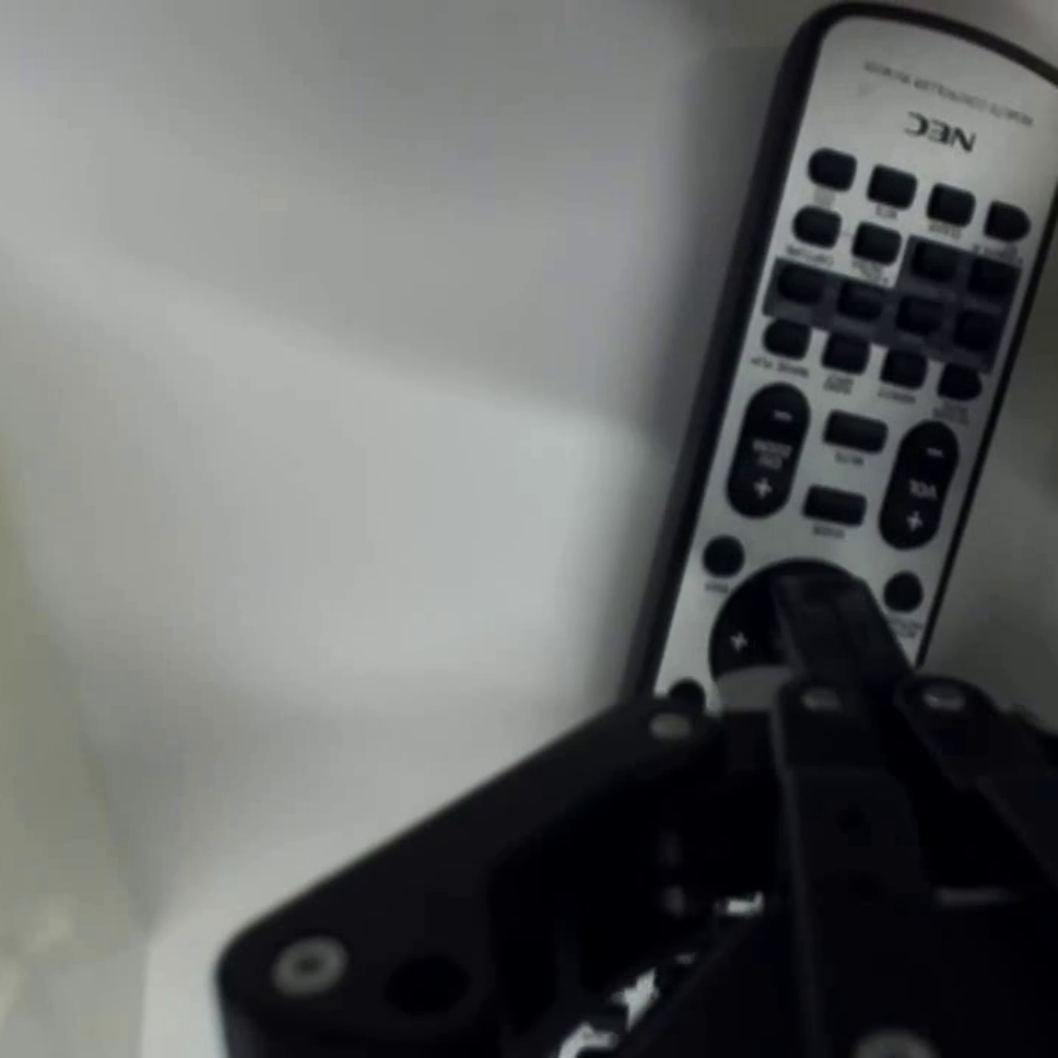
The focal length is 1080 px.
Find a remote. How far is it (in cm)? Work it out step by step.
Location: (880, 406)
Edges: (715, 337), (998, 408)
Apparent span = √((998 - 715)² + (408 - 337)²) = 292 px
Real span ≈ 5.0 cm
Distance from the camera = focal length × real span / apparent span = 1080 × 5.0 / 292 = 18.5 cm
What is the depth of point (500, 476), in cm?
18.6
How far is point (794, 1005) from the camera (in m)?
0.077
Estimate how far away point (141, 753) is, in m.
0.182
